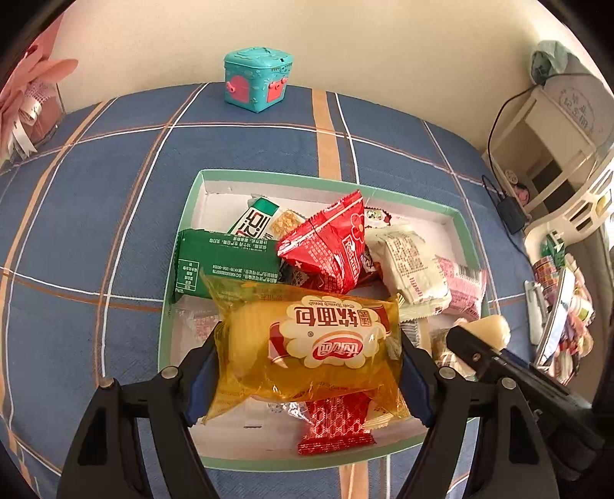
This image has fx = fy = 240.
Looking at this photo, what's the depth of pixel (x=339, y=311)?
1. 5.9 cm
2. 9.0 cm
2
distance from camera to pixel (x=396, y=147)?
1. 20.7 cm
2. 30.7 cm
2
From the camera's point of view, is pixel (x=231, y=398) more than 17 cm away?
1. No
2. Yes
1
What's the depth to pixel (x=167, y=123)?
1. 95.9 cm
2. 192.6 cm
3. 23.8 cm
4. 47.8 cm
3
